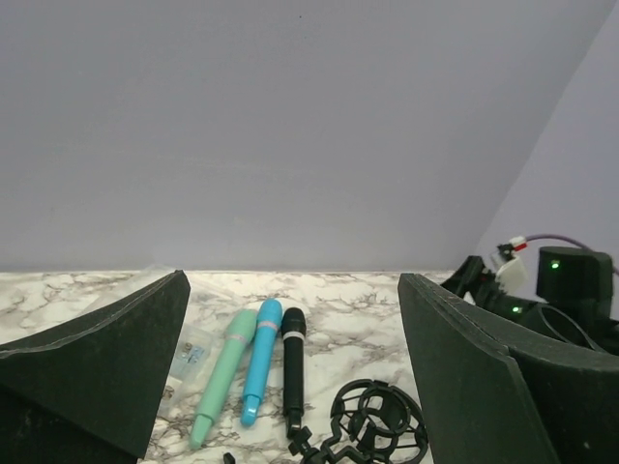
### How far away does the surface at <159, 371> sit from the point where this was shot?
About 121 mm.

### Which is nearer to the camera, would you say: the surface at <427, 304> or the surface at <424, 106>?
The surface at <427, 304>.

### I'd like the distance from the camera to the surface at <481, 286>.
About 508 mm.

